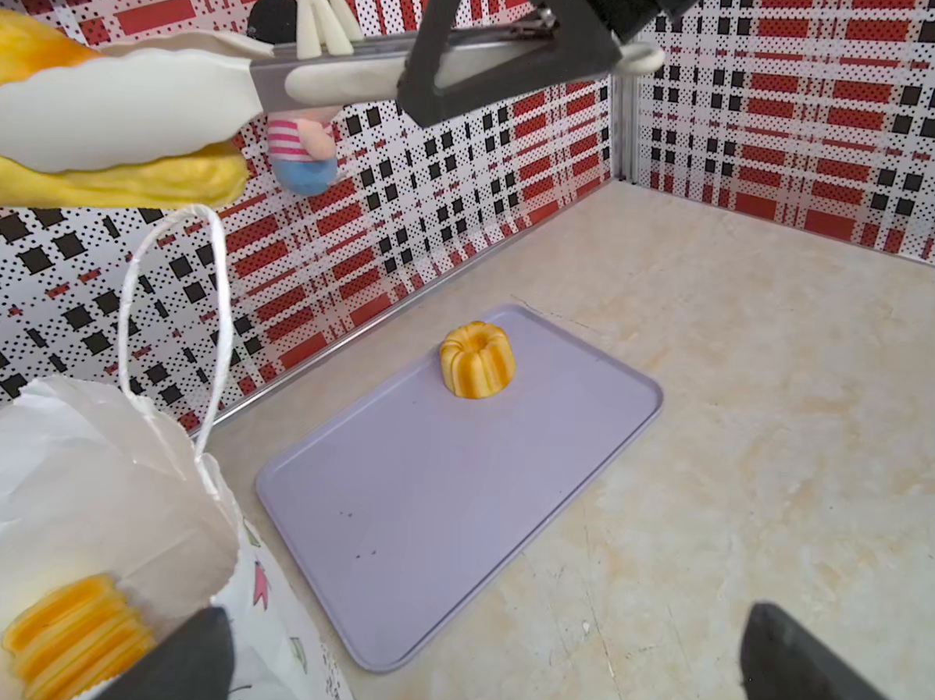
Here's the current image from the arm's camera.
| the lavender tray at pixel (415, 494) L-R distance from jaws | 2.6 in to the left. |
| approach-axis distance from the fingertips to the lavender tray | 13.1 in. |
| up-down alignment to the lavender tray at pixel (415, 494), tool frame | 10.9 in down. |
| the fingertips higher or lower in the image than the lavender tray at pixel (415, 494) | Lower. |
